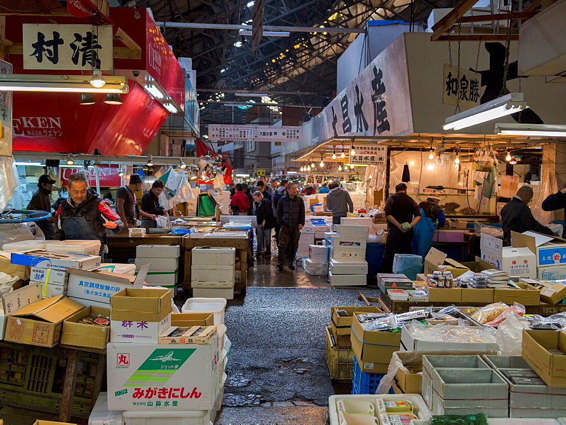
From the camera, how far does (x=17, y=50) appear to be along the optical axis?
7.00 m

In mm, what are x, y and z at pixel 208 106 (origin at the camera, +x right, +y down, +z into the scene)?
(-6575, -9362, 39771)

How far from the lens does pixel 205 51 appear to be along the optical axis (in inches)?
786

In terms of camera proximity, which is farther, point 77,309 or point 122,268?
point 122,268

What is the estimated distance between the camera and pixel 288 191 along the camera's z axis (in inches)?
391

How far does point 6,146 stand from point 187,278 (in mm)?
3762

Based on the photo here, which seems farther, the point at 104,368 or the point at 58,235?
the point at 58,235

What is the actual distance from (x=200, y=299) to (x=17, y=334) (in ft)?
6.11

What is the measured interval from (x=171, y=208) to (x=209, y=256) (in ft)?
14.0

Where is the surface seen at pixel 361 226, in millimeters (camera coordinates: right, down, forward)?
(1540, 282, 8810)

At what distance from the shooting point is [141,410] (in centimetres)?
320

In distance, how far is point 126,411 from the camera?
323 cm

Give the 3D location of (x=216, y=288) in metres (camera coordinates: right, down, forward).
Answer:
(-1.12, 1.28, 7.54)

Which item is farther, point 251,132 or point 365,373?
point 251,132

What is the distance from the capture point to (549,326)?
11.0 ft

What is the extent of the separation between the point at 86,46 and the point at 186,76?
434 inches

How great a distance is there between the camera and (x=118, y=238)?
25.8ft

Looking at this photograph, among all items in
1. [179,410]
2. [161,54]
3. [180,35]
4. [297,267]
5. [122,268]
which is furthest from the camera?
[180,35]

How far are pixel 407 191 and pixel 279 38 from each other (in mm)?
13152

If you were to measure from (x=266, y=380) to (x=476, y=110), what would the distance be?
346 cm

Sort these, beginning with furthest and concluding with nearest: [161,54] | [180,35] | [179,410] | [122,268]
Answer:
1. [180,35]
2. [161,54]
3. [122,268]
4. [179,410]

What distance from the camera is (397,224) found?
860 cm

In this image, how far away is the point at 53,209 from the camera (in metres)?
9.84
